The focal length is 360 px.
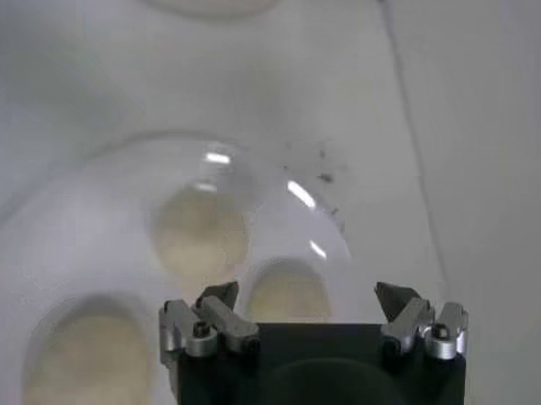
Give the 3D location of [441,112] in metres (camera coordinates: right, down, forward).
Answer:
(0.223, -0.117, 0.456)

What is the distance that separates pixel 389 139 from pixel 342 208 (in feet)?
0.368

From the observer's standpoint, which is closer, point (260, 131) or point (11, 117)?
point (11, 117)

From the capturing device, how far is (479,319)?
402 mm

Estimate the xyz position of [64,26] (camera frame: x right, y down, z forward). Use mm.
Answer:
(-178, -152, 322)

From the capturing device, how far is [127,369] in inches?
11.39

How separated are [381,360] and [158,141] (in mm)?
261

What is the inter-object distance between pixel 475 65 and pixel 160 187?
16.03 inches

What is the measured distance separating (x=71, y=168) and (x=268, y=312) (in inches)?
8.07

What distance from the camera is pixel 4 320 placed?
26.3cm

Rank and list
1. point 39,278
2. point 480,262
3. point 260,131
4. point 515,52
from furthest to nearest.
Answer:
point 515,52
point 480,262
point 260,131
point 39,278

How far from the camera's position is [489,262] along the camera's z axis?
0.414 m

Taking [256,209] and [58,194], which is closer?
[58,194]

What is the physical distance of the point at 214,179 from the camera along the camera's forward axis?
13.30 inches

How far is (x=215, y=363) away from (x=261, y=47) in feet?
1.086

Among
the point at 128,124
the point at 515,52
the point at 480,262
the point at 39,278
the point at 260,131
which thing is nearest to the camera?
the point at 39,278

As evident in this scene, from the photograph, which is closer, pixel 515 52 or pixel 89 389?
pixel 89 389

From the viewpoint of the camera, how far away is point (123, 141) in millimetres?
315

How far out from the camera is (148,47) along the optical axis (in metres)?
0.343

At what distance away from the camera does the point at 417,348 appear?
150 millimetres

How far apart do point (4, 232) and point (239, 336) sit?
0.223 meters

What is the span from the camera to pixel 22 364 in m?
0.263

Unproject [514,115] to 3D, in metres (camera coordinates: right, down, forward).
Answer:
(0.319, -0.115, 0.451)
